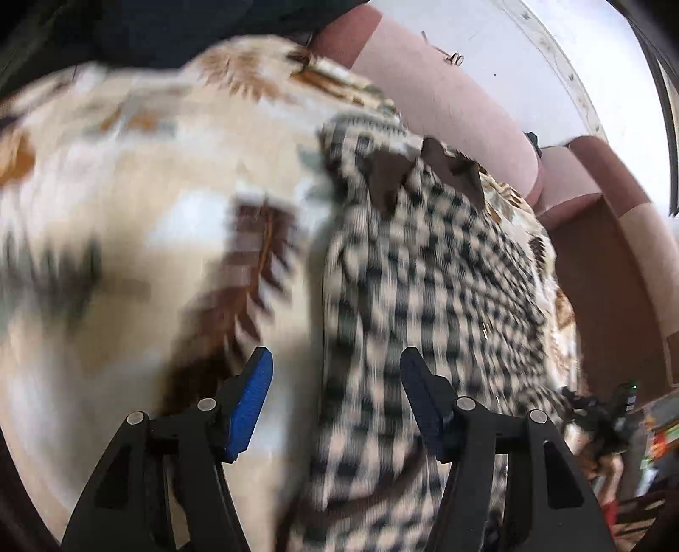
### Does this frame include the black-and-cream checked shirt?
yes

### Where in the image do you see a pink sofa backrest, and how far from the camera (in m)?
(445, 97), 0.444 m

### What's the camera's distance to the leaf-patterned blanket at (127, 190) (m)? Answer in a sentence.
The camera's distance to the leaf-patterned blanket at (127, 190) comes out to 0.115 m.

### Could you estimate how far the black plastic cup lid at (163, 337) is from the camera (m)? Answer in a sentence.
I can't answer that: there isn't a black plastic cup lid in the photo.

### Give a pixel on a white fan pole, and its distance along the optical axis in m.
I can't see the white fan pole here.

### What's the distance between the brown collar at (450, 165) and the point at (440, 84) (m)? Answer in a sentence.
From the brown collar at (450, 165) to the point at (440, 84) it is 0.236 m.

